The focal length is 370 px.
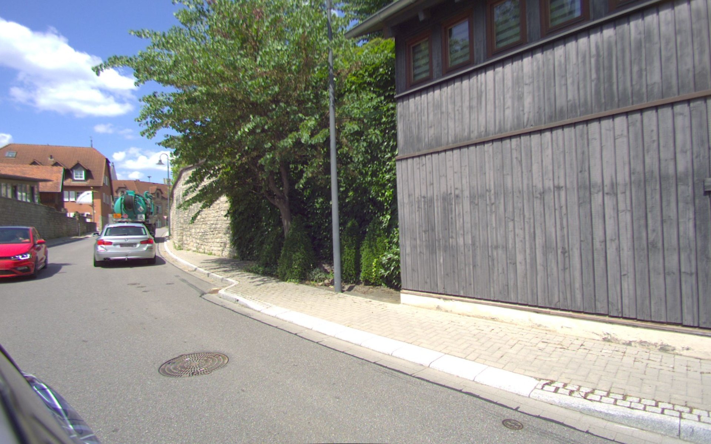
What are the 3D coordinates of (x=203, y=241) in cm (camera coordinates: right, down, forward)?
(-643, 88, 1620)

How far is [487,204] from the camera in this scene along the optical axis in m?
5.19

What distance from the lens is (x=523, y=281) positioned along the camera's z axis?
487cm

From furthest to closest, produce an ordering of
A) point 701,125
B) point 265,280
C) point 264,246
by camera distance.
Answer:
point 264,246
point 265,280
point 701,125

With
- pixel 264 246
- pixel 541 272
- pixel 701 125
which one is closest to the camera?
pixel 701 125

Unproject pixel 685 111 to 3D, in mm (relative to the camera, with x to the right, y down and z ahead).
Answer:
(3288, -1046, 3620)

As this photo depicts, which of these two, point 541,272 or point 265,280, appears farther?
point 265,280

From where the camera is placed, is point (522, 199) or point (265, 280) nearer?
point (522, 199)

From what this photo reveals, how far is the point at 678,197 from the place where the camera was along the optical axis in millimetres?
3688

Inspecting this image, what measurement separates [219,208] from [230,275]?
5669 mm

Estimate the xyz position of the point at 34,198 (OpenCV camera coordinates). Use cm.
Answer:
(-2164, -146, 2532)

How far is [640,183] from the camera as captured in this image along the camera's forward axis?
389cm

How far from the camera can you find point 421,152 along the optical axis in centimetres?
596

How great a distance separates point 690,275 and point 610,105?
1.92 m

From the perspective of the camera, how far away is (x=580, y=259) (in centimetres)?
437

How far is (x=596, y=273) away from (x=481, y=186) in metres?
1.73

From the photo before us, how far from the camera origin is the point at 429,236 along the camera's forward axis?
19.6 ft

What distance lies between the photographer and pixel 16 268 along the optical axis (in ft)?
31.4

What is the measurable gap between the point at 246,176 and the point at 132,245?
4207 mm

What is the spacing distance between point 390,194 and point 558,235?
15.6 ft

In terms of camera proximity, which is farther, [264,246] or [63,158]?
[63,158]

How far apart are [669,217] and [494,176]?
6.35 ft

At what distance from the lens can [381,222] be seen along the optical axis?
8.77 meters
